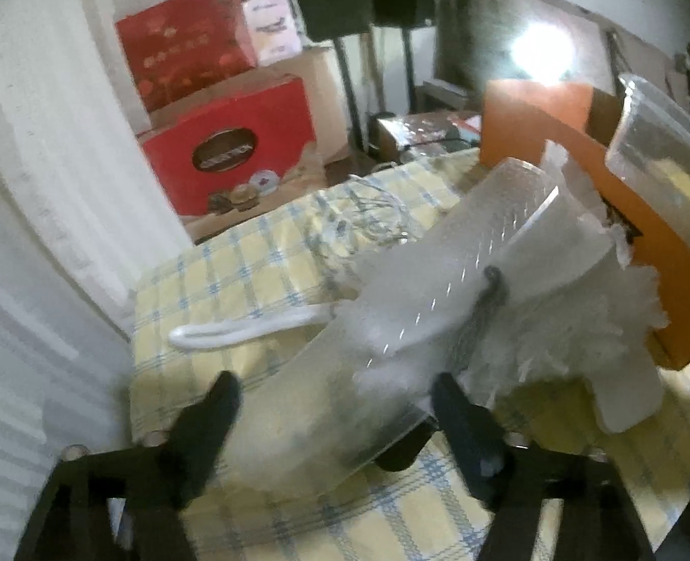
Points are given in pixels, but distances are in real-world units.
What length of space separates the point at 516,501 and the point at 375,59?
3.620 feet

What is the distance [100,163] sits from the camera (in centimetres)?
25.1

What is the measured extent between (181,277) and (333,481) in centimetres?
21.2

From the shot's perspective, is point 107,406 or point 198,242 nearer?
point 107,406

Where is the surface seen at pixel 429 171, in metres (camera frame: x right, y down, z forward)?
(0.085, -0.111, 0.297)

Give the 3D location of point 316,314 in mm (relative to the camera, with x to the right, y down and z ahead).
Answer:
(-18, 22, 205)

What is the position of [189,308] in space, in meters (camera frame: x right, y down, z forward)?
(-0.124, 0.022, 0.229)

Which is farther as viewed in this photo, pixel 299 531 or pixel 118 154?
pixel 118 154

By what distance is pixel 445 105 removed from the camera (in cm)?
85.2

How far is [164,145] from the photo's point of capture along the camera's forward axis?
1.356ft

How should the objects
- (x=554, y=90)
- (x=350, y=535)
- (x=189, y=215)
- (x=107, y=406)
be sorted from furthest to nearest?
(x=189, y=215) → (x=107, y=406) → (x=554, y=90) → (x=350, y=535)

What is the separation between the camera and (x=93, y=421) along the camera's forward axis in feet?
0.850

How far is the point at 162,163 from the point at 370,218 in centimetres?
39.2

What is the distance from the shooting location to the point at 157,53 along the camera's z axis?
35.5 centimetres

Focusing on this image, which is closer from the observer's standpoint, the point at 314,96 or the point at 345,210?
the point at 345,210

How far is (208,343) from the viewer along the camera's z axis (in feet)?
0.663

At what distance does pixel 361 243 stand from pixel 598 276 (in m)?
0.169

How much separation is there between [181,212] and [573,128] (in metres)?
0.578

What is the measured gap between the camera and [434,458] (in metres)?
0.137

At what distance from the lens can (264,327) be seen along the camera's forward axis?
0.674 feet

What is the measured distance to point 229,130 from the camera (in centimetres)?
44.6

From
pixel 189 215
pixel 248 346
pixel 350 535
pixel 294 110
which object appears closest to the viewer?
pixel 350 535

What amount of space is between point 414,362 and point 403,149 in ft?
1.681
